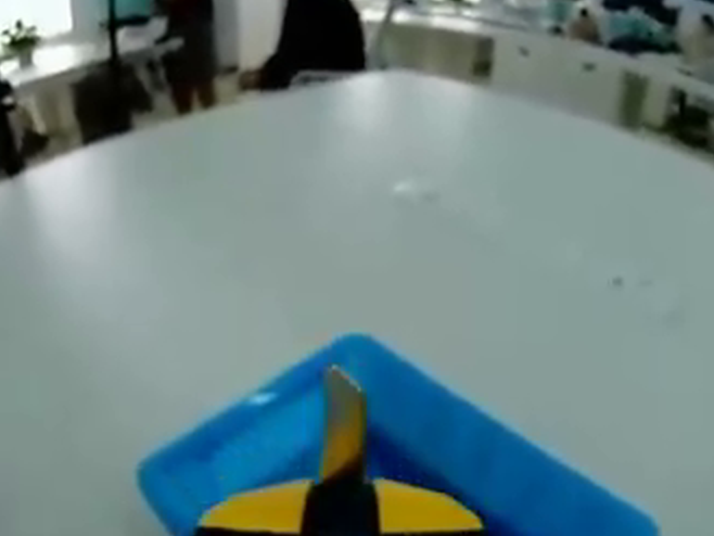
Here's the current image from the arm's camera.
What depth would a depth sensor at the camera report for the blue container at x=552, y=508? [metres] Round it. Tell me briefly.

The z-distance from the camera to the blue container at x=552, y=508 is 0.16 metres.

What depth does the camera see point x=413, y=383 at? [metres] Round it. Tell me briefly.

Relative to the camera, point x=413, y=383 sits at a depth of 0.20 metres.

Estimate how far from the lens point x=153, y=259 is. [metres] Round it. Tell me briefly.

Point x=153, y=259 has a depth from the camera of 0.36 metres.

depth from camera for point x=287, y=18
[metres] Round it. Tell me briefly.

Point x=287, y=18 sits 1.59 metres from the camera.

